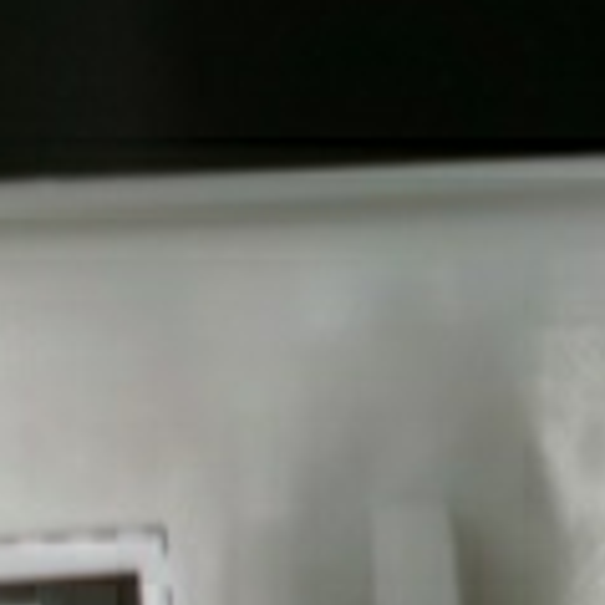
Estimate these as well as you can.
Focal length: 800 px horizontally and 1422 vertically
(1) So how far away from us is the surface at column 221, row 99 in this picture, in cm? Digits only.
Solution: 12.8
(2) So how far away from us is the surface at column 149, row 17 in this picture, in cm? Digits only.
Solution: 12.5
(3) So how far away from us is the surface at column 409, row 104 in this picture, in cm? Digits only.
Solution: 12.8
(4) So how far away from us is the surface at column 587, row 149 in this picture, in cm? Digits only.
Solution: 12.9
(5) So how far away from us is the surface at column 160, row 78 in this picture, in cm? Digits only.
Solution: 12.7
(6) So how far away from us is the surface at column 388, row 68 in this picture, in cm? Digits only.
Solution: 12.6
